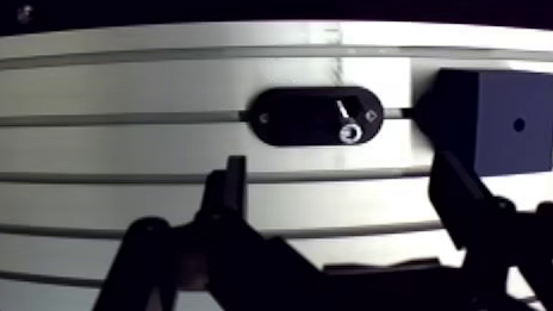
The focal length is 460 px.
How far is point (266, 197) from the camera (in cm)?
36.8
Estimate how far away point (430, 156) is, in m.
0.367
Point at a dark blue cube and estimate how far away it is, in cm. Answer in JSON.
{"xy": [496, 120], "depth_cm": 29.2}
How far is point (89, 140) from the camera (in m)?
0.358
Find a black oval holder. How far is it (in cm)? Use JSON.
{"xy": [316, 116], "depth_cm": 34.6}
